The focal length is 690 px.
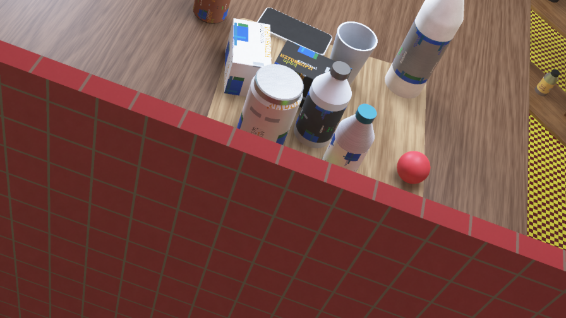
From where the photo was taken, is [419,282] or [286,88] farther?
[286,88]

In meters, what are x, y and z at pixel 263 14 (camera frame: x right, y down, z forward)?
(-0.038, -0.287, 1.366)

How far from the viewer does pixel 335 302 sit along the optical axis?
63.4 cm

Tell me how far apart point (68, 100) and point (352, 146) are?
0.61 m

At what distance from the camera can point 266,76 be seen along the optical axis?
1074mm

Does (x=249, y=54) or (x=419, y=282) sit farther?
(x=249, y=54)

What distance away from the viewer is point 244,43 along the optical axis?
1195 millimetres

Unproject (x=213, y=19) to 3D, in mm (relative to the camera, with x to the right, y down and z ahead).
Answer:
(-131, -266, 1310)

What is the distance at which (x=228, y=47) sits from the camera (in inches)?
49.06

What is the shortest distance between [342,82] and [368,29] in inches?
8.10

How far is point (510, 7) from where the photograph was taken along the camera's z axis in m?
1.62

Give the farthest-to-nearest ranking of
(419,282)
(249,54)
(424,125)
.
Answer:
(424,125) > (249,54) > (419,282)

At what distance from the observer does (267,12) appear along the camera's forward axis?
1.37 meters

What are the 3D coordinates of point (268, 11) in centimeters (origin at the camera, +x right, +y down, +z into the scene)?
(-2.8, -29.6, 137.6)

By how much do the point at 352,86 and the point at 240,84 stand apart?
23.6 centimetres

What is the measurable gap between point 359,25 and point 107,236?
29.70 inches

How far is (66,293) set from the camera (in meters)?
0.76

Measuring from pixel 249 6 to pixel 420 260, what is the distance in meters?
0.93

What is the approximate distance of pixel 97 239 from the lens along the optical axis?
65.7 cm

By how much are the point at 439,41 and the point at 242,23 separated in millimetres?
351

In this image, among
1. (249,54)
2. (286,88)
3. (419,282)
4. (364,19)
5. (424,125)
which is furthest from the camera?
(364,19)

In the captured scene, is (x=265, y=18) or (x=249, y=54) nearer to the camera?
(x=249, y=54)

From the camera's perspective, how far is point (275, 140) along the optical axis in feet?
3.69
